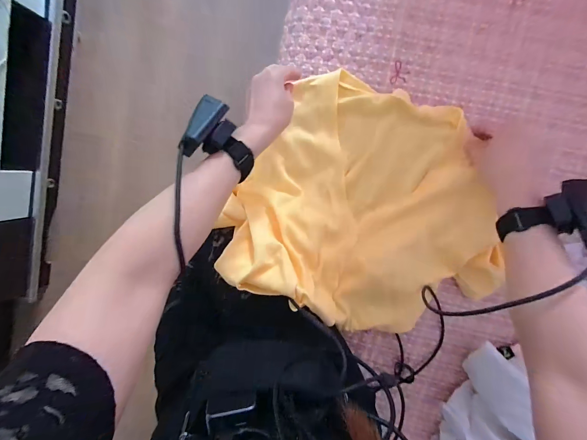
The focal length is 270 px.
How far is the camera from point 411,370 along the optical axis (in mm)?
499

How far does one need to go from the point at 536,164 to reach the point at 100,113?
138.0 cm

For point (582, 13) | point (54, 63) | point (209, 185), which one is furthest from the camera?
point (54, 63)

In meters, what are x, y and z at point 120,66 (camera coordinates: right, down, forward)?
(-0.685, -0.608, 1.083)

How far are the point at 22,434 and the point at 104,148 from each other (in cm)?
125.3

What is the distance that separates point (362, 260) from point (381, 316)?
10.8cm

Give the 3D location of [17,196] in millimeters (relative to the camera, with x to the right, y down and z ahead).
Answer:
(-996, -83, 987)

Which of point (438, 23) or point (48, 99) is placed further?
point (48, 99)

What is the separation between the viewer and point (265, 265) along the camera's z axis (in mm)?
388

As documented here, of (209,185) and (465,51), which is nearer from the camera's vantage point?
(209,185)

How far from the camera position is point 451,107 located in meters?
0.422

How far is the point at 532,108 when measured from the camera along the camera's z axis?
429mm

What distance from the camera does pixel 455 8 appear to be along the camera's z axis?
0.412 metres

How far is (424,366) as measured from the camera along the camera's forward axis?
1.671ft

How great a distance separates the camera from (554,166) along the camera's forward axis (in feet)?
1.469

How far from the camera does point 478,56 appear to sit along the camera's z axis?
1.391 ft

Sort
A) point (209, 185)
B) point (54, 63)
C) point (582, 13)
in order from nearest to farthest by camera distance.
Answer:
1. point (209, 185)
2. point (582, 13)
3. point (54, 63)

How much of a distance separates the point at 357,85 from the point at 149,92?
1.040 m

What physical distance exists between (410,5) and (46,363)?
1.910ft

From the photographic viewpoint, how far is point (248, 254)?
39.7 cm

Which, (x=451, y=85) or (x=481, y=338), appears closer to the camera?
(x=451, y=85)

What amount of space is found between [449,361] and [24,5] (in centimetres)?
153.3

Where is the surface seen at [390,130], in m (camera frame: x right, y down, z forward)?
(0.154, -0.142, 0.436)
